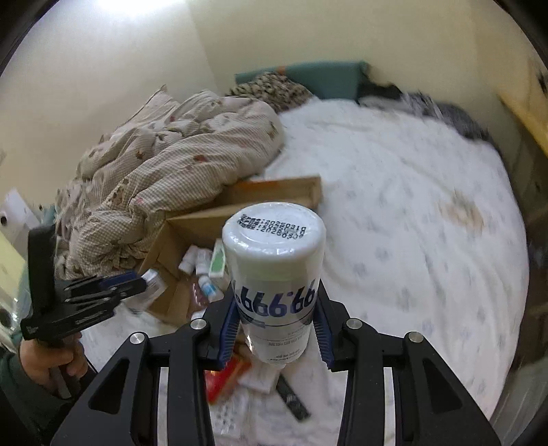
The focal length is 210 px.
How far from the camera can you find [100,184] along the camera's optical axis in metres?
0.456

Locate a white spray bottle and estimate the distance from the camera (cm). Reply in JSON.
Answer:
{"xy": [276, 274], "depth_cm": 7.3}

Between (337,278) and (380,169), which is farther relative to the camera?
(380,169)

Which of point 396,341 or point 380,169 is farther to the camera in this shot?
point 380,169

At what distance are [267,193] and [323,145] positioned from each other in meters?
0.263

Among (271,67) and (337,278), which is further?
(271,67)

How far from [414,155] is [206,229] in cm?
56.3

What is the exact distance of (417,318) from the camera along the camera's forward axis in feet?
0.781

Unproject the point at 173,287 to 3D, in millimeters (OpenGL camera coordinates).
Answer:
(-206, -122, -381)

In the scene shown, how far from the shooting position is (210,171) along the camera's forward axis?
0.446 metres

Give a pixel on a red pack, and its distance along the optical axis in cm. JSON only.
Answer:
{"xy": [226, 377], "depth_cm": 21.6}

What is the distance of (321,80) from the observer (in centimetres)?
84.1

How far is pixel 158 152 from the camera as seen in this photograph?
1.852ft

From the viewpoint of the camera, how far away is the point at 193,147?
0.461 metres

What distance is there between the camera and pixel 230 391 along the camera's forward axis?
234 millimetres

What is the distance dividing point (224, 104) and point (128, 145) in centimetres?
45.2

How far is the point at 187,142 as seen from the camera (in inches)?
18.83

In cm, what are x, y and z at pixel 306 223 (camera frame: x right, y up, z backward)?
(1.2, 0.1, -8.1)

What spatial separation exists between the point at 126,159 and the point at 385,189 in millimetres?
683
